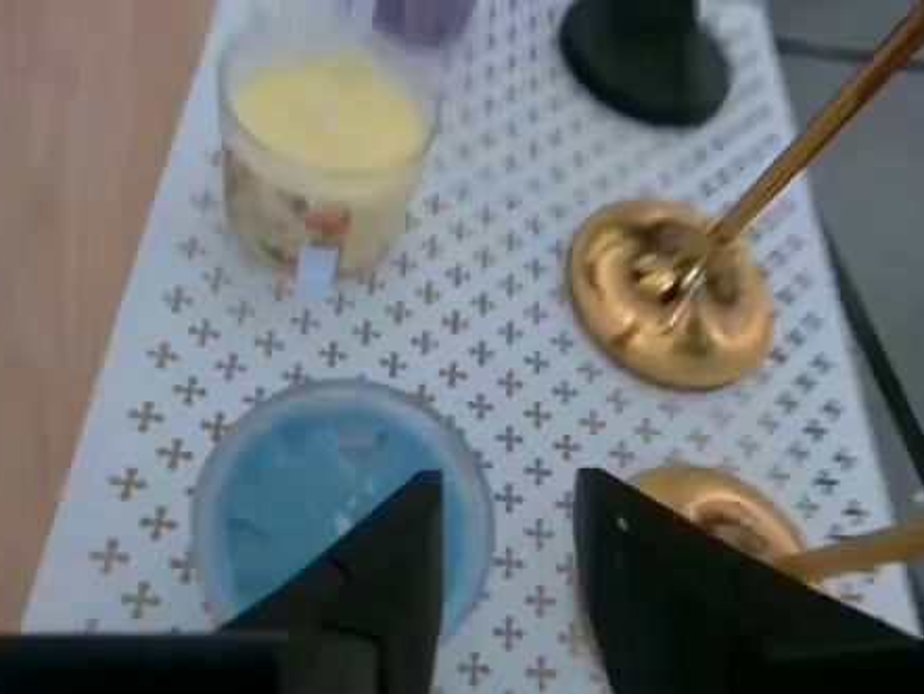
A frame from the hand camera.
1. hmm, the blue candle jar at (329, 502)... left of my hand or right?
Left
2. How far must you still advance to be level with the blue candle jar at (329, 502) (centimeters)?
0.5 centimeters
